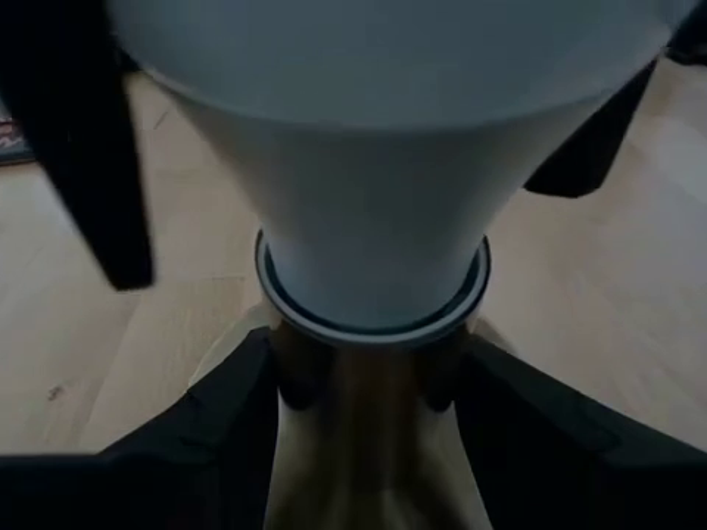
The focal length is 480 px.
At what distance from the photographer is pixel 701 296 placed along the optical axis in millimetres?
196

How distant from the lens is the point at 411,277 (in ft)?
0.227

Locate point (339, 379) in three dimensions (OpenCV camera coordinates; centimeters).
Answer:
(-0.3, 2.0, 8.2)

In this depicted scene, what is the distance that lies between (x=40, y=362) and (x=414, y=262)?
0.165 metres

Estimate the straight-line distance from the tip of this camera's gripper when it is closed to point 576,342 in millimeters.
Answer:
104

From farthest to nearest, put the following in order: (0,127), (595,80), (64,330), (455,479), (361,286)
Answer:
(0,127), (64,330), (455,479), (361,286), (595,80)

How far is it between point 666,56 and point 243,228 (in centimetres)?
41.5

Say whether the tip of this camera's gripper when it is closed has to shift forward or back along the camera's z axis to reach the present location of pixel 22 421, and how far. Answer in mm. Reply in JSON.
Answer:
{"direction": "forward", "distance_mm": 40}

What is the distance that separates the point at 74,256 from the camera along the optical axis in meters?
0.216

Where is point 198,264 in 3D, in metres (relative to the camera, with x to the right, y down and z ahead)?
(-0.071, 0.000, 0.213)

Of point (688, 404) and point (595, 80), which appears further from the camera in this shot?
point (688, 404)

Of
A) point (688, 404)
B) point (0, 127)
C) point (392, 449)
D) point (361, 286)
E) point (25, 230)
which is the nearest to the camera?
point (361, 286)

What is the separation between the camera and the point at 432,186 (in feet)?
0.179

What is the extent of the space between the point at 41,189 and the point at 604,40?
0.981 ft

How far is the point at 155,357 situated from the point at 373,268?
13.4cm

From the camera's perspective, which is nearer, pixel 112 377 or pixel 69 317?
pixel 112 377

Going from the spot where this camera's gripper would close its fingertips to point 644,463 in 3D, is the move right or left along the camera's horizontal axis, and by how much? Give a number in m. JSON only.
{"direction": "right", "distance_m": 0.030}

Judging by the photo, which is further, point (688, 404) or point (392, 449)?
point (688, 404)

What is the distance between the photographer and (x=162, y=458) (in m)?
0.053

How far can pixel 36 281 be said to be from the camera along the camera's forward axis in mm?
203

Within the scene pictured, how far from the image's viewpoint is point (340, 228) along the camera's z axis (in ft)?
0.201

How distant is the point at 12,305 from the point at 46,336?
29 millimetres

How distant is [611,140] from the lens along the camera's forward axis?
0.077 metres

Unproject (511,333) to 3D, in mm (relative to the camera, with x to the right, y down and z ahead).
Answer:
(59, 26, 182)

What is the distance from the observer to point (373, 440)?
0.307 ft

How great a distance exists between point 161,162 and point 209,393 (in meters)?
0.258

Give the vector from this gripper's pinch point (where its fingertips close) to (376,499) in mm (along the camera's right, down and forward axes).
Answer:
(3, 35, 1)
